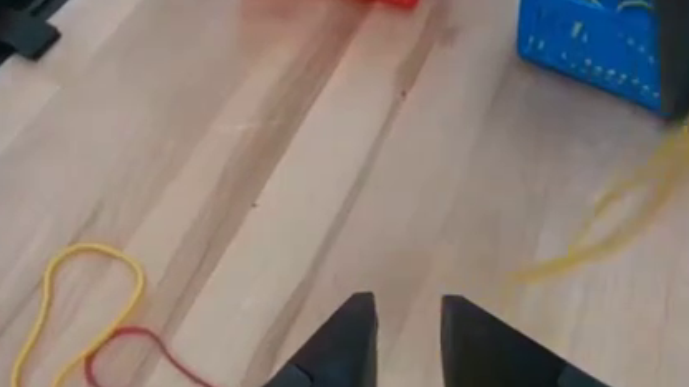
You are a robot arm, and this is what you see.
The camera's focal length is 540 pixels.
**what is distance between the point at [297, 270] and the point at [5, 321]
Answer in inches.**
5.3

**between the point at [549, 111] and the point at [297, 270] which is further from camera**
point at [549, 111]

**Say which is more distant from the camera: the point at [467, 75] or the point at [67, 202].**
point at [467, 75]

